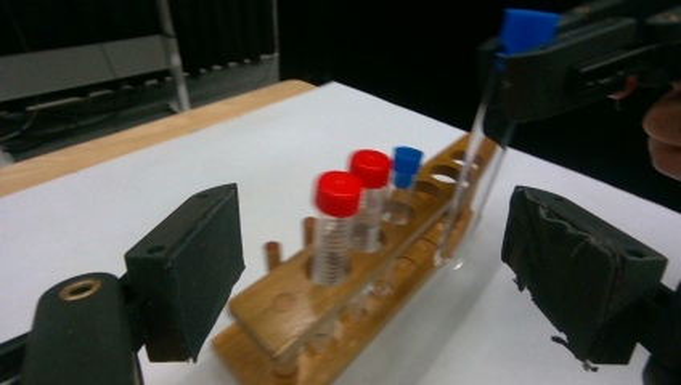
1. Q: distance between the wooden rack at (354, 315) and the spot at (73, 188), in cm? No need to be exact. Reply in plain English.
The real-world distance between the wooden rack at (354, 315) and the spot at (73, 188) is approximately 30 centimeters.
2. Q: distance between the spot at (572, 154) and the spot at (235, 238), in cm? No need to be exact. Reply in plain English.
The real-world distance between the spot at (572, 154) and the spot at (235, 238) is approximately 88 centimeters.
3. Q: distance between the spot at (429, 151) and the spot at (485, 331), in cm? No need to be exact. Reply in plain English.
The real-world distance between the spot at (429, 151) and the spot at (485, 331) is approximately 25 centimeters.
4. Q: distance between the spot at (196, 276) and the spot at (617, 324), in cm? No need to be exact. Reply in plain English.
The real-world distance between the spot at (196, 276) and the spot at (617, 324) is approximately 8 centimeters.
